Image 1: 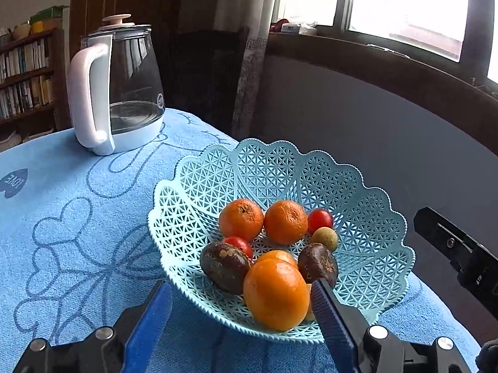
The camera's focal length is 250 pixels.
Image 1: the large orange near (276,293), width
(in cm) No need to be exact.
4
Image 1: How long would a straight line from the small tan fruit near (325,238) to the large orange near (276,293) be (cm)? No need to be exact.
10
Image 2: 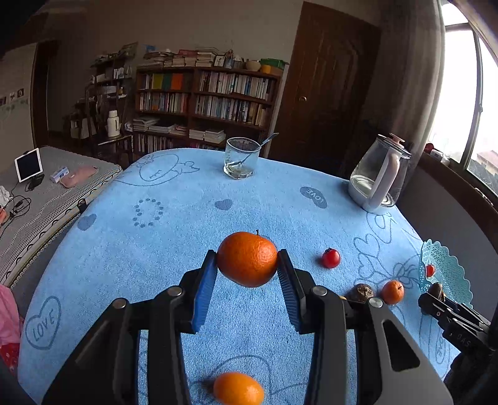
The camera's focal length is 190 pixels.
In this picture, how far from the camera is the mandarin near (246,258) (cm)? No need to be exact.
10
